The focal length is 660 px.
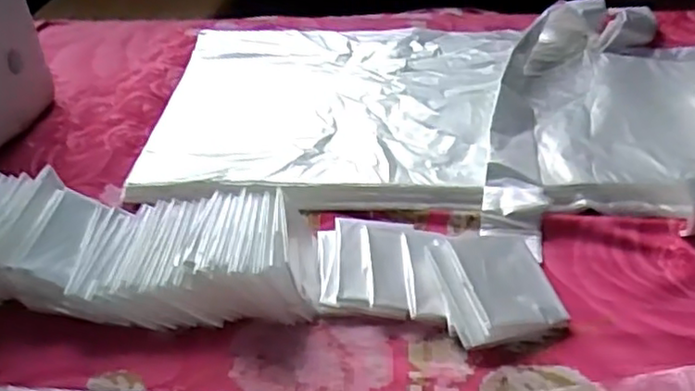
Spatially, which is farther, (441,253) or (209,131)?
(209,131)

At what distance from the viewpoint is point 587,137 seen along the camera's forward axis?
60.1 cm

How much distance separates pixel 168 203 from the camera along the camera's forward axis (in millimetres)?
522

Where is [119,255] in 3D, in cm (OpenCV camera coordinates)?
(-16.8, 4.4, 48.7)

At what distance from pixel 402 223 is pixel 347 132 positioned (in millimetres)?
134

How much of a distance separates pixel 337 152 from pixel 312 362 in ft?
0.708

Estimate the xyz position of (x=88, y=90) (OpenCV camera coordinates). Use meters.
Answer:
(-0.291, -0.118, 0.745)

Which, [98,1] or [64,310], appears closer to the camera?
[64,310]

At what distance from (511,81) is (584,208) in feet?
0.498

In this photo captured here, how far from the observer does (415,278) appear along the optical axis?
48.6cm

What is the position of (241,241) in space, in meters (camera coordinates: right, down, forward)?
(-0.075, 0.033, 0.470)

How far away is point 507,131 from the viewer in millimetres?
597

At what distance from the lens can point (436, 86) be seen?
2.247 feet

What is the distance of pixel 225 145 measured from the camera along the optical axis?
0.619 meters

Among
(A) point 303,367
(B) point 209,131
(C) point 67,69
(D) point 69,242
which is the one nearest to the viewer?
(A) point 303,367

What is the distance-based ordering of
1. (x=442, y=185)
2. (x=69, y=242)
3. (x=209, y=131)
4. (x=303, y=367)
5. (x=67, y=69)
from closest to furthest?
(x=303, y=367) → (x=69, y=242) → (x=442, y=185) → (x=209, y=131) → (x=67, y=69)

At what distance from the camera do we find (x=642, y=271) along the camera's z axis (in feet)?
1.623

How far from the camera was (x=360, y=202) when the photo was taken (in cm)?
56.4

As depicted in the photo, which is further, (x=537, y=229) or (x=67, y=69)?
(x=67, y=69)

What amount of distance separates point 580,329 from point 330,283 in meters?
0.179

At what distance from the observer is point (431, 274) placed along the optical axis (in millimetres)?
484

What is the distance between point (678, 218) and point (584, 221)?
0.244 ft

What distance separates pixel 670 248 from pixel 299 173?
30.3cm
